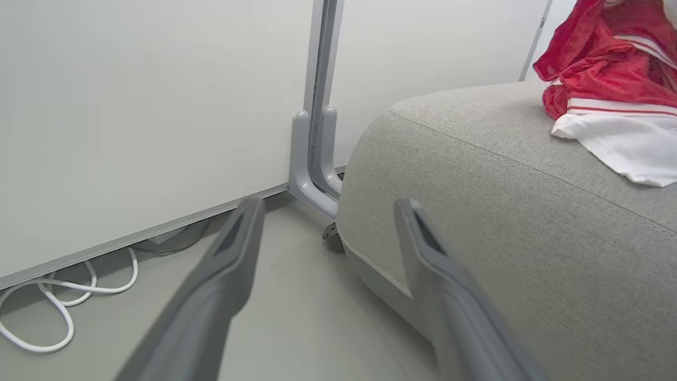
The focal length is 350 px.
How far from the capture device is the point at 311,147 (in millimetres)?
774

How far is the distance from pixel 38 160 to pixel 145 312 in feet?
0.86

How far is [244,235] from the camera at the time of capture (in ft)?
0.30

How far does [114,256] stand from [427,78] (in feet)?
2.81

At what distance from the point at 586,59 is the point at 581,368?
33.6 cm

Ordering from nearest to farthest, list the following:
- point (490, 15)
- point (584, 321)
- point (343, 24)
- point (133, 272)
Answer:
point (584, 321) < point (133, 272) < point (343, 24) < point (490, 15)

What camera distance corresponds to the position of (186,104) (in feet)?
1.73

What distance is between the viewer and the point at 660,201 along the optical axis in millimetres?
287

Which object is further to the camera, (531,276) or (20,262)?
(20,262)

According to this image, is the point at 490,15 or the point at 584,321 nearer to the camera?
the point at 584,321

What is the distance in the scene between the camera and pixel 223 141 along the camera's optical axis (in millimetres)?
604

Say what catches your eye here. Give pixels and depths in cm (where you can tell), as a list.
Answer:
- looped white cable (51, 305)
- grey partition post (313, 150): 78.1 cm
- seat (560, 257): 31.4 cm

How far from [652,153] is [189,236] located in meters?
0.70

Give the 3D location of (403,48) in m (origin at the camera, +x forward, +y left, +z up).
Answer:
(0.823, -0.158, 0.343)

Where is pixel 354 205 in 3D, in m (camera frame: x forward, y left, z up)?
(0.512, -0.024, -0.022)

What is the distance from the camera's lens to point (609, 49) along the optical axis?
0.36 metres

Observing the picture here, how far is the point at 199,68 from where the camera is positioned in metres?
0.52

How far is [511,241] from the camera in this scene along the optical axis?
1.128ft
